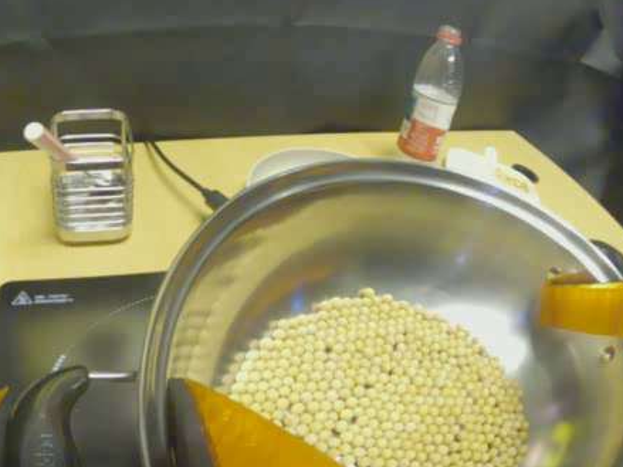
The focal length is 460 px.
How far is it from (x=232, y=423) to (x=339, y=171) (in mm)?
167

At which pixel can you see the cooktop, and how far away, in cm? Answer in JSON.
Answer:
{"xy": [65, 314], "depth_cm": 27.7}

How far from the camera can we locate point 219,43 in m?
0.53

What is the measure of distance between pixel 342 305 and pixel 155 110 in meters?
0.43

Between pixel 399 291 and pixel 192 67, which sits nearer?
pixel 399 291

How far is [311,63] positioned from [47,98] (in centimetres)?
37.6

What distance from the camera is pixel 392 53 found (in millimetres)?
676

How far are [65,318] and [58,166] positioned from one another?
0.17m

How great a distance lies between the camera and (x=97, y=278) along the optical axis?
312mm

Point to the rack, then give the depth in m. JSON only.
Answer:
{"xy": [90, 175], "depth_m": 0.386}

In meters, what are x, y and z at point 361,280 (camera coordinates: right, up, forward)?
(0.032, -0.032, 0.279)

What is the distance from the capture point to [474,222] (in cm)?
29.1

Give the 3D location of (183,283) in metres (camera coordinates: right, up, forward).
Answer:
(-0.049, -0.022, 0.170)

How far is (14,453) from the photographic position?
8.6 centimetres

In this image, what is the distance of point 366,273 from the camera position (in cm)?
28.0

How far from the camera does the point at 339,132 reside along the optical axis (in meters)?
0.75

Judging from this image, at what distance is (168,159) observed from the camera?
55.4 cm

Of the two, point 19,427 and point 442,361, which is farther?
point 442,361

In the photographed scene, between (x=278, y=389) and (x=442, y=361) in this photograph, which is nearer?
(x=278, y=389)
